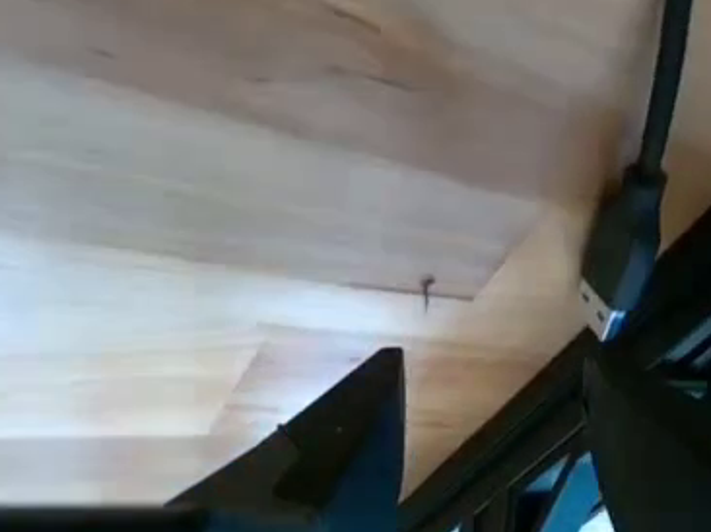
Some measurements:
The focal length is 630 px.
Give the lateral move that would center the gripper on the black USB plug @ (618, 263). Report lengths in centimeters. 2.9 cm to the right
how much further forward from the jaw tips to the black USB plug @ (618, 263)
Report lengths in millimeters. 34 mm
